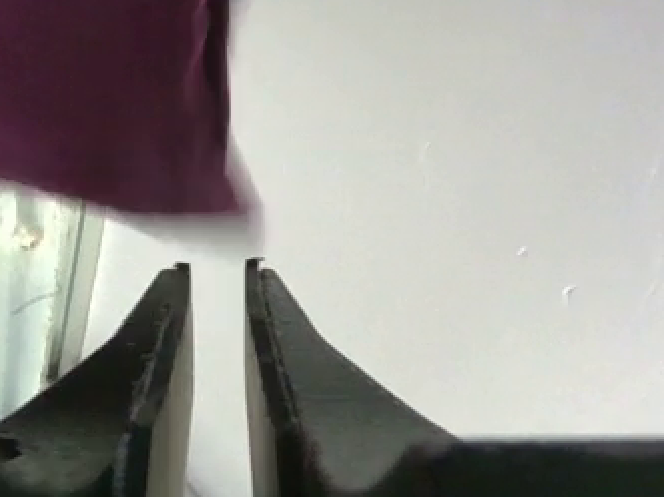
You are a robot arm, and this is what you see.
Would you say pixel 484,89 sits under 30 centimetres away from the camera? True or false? true
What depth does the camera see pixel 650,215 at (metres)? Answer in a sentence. The range from the camera to pixel 650,215 is 0.193 metres.
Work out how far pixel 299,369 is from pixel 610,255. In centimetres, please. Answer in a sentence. Measured point to point, pixel 299,369 and pixel 610,255 are 12.6 centimetres apart.
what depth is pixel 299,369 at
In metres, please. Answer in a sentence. From the viewpoint of this photo, pixel 299,369 is 0.098 metres away.
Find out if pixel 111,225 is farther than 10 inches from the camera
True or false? true
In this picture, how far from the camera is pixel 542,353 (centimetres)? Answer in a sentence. Along the camera's viewing axis, pixel 542,353 is 23.4 centimetres out.
